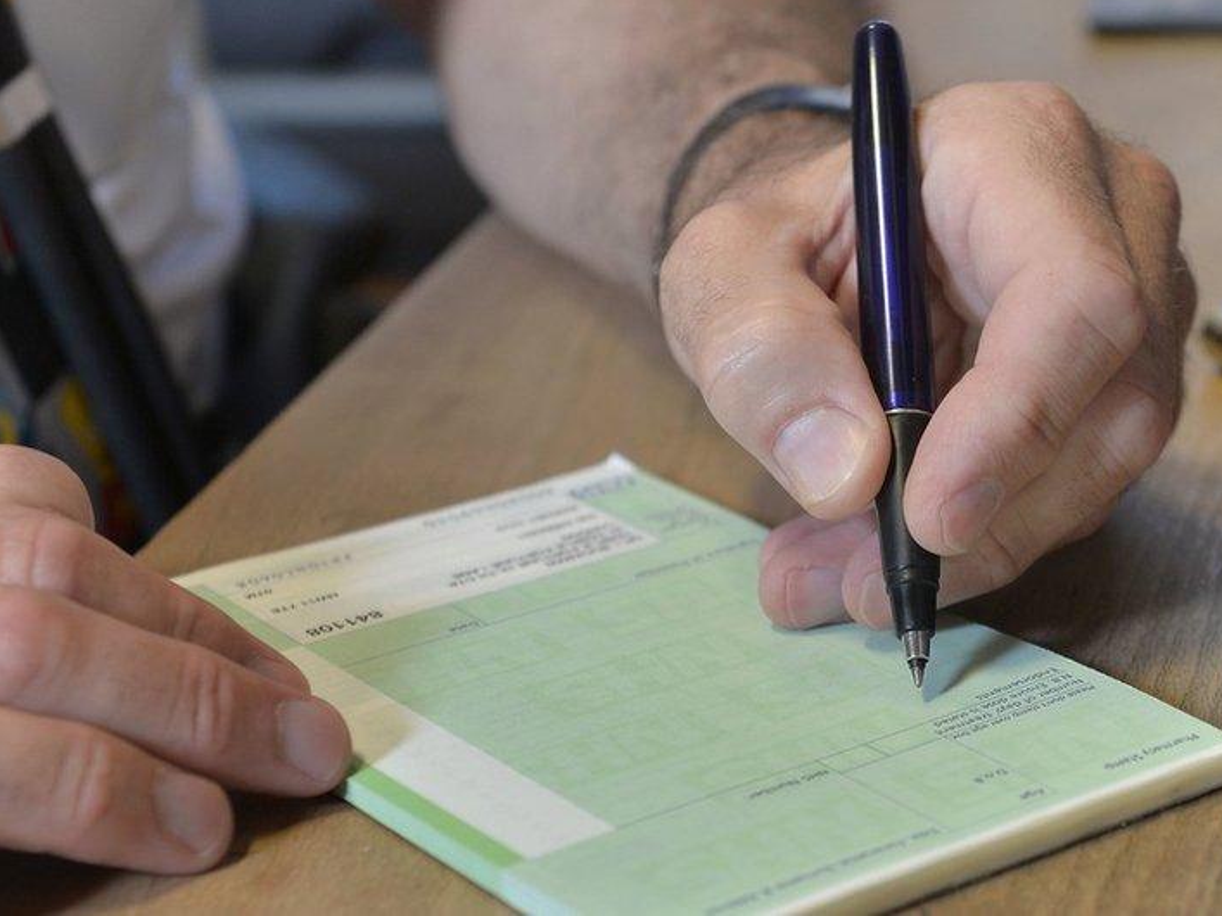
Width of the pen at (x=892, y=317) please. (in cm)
1.2 centimeters
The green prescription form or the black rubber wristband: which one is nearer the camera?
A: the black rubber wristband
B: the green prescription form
B
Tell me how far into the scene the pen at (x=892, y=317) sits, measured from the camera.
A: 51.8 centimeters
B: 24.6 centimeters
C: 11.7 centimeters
A
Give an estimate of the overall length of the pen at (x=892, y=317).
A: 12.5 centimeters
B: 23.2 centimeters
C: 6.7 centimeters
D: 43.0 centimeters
A
